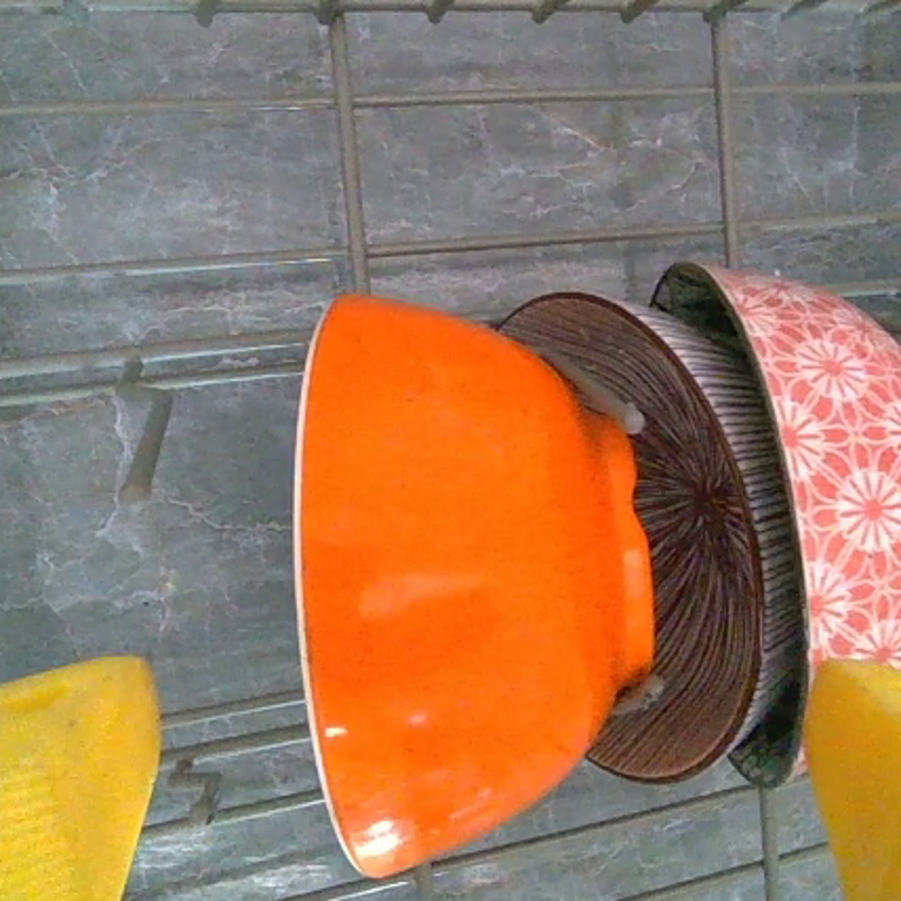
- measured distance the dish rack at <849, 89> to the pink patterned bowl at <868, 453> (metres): 0.197
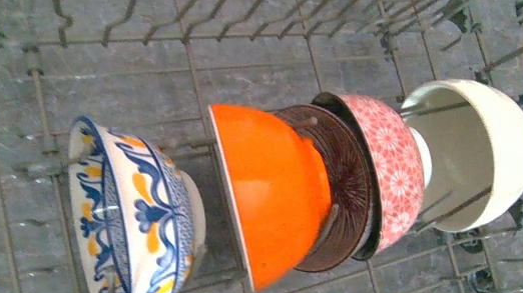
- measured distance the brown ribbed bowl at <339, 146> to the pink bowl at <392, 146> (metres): 0.030
